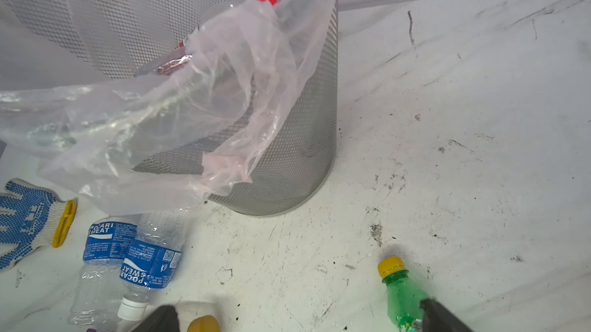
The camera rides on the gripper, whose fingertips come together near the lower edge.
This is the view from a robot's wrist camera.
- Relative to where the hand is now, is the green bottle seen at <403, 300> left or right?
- Right.
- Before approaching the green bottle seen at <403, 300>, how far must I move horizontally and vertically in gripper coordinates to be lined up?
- 11cm right, then 15cm down.
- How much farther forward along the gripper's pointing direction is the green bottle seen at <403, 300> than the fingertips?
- 12cm.
